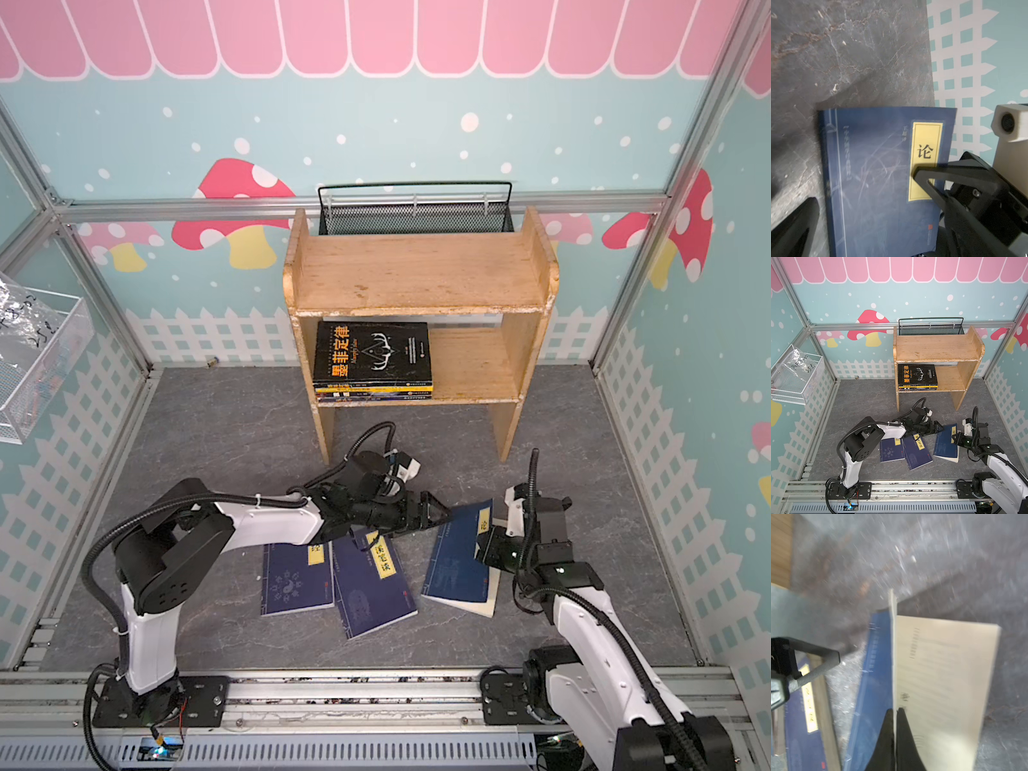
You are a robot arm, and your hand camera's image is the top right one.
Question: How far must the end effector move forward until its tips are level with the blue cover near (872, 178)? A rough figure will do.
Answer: Around 0.05 meters

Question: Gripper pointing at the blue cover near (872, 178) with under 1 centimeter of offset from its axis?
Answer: No

